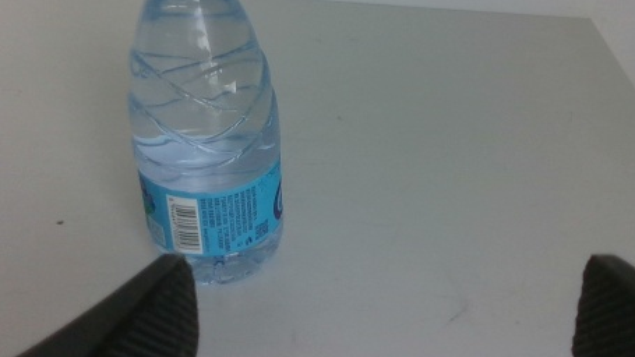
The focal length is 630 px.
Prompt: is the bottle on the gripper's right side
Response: no

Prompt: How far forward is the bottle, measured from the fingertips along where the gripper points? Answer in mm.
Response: around 139 millimeters

